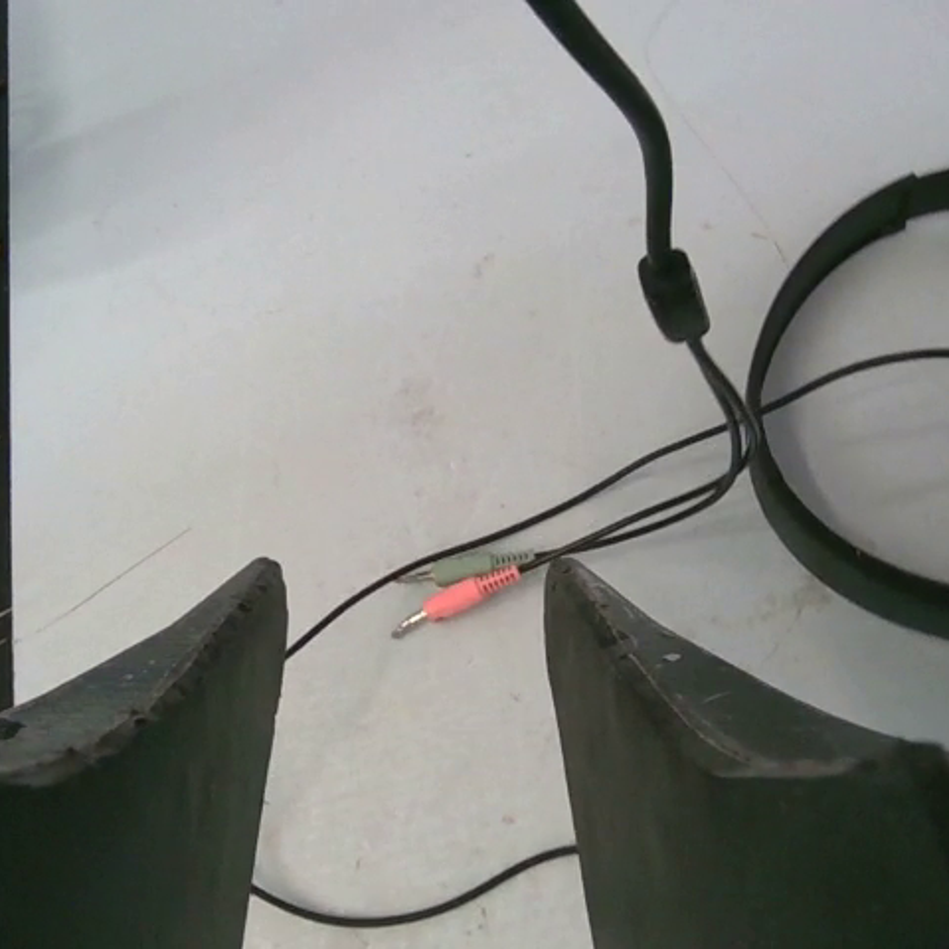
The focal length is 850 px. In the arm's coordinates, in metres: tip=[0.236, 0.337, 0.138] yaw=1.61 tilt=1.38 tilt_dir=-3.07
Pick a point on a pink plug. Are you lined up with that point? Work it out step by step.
Pink plug: at (459, 600)
Going straight down, the gripper lands at: (495, 730)
Gap right in the image ≈ -0.009 m
Gap up in the image ≈ 0.041 m
Image right, in the arm's axes = (cos(yaw), sin(yaw)) = (cos(1.61), sin(1.61)) = (-0.039, 0.999)
Image up, in the arm's axes = (-sin(yaw), cos(yaw)) = (-0.999, -0.039)
Move = gap right * image right + gap up * image up = -0.009 * (-0.039, 0.999) + 0.041 * (-0.999, -0.039) = (-0.041, -0.011) m
Target = tip + move = (0.236, 0.337) + (-0.041, -0.011) = (0.195, 0.326) m
Distance to move = sqrt((-0.041)^2 + (-0.011)^2) = 0.042 m
Lined up (within 0.02 m)? 0.042 >= 0.02, so no
